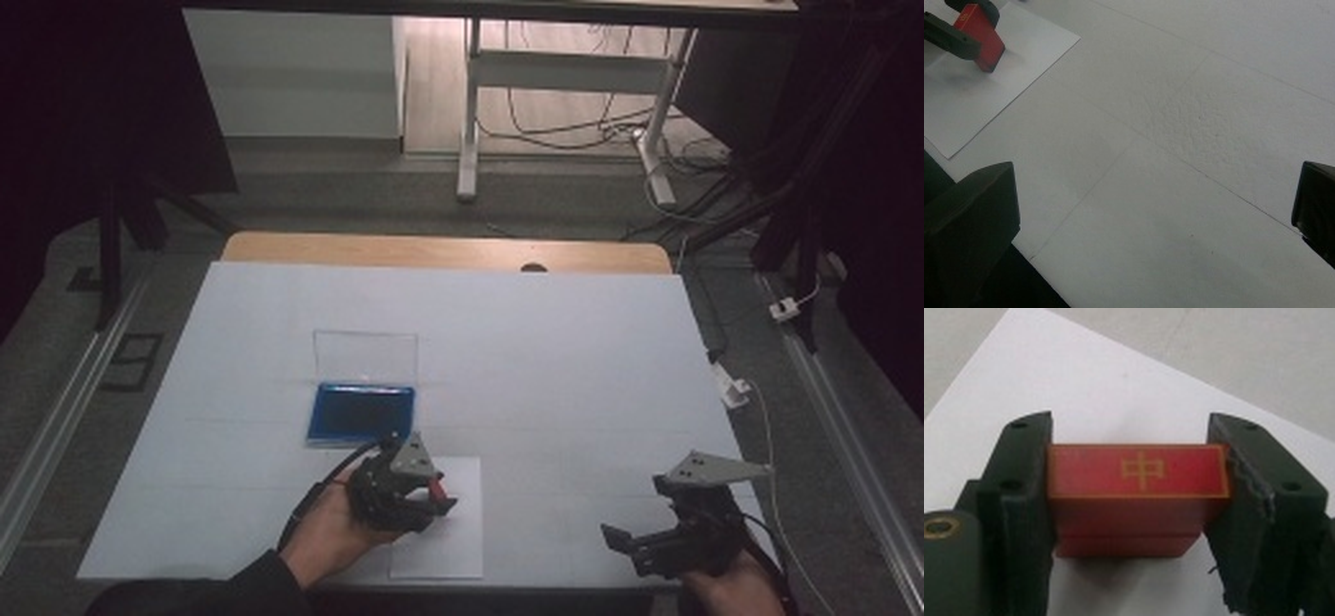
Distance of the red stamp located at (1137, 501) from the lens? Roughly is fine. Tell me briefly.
About 9 cm.
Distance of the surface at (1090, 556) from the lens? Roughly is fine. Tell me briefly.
About 12 cm.
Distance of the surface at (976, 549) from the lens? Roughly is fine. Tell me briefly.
About 7 cm.
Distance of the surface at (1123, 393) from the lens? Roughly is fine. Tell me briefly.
About 14 cm.
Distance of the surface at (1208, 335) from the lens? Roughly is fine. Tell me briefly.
About 15 cm.
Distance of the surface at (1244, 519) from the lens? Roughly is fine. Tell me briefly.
About 9 cm.
